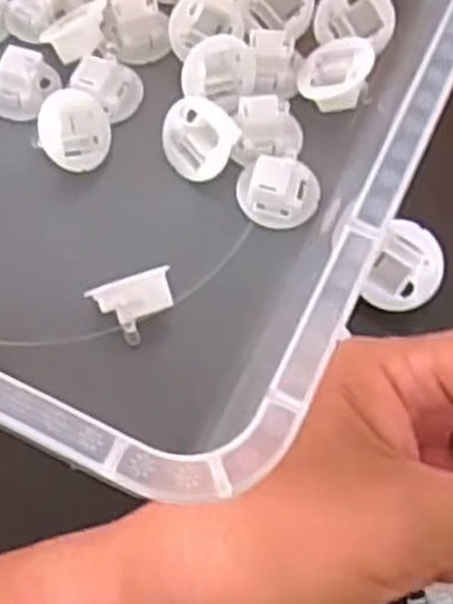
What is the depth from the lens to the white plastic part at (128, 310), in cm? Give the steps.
Opposite edges: (115, 315), (168, 265)
Real size across the view: about 2.7 cm
Size in pixels = sqrt((168 - 115)^2 + (315 - 265)^2) = 73 px
Focal length: about 890 px
Distance from the camera = focal length * real size / size in pixels = 890 * 2.7 / 73 = 32.9 cm
